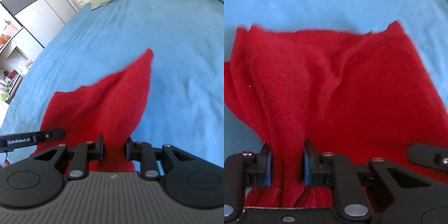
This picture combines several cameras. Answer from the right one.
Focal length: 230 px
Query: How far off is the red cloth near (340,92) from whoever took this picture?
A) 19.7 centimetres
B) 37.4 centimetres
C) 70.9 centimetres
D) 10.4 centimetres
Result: A)
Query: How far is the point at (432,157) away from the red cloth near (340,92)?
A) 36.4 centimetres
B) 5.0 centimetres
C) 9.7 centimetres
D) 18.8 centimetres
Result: C)
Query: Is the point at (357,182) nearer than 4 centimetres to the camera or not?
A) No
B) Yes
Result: A)
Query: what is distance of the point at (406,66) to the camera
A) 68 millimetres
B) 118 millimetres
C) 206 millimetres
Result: C)
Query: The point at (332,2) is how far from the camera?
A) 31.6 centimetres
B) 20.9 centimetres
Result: A)
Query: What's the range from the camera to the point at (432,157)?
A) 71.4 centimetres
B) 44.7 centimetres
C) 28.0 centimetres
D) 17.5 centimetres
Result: D)
